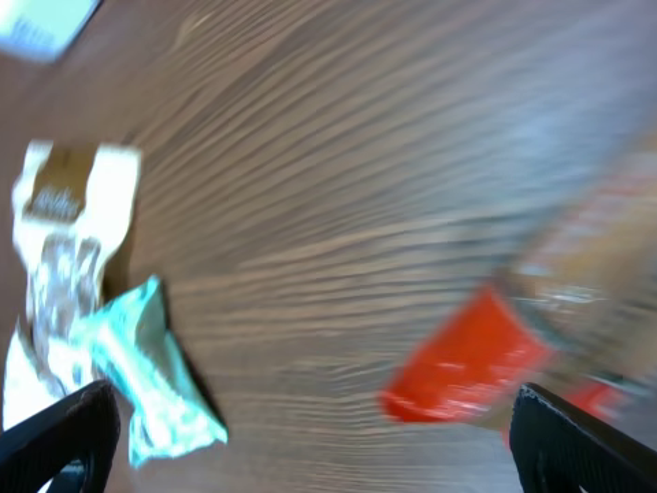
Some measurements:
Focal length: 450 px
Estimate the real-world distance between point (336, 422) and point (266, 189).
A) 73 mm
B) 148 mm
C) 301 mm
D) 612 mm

B)

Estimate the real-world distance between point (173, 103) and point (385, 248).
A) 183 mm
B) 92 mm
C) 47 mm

A)

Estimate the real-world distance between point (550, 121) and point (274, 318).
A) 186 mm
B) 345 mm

A)

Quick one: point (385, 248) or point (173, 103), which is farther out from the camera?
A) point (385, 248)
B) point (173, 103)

B)

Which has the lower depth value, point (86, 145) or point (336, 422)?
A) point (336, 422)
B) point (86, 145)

A)

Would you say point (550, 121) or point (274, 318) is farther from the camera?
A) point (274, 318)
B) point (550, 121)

A)

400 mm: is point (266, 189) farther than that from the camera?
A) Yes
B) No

B)

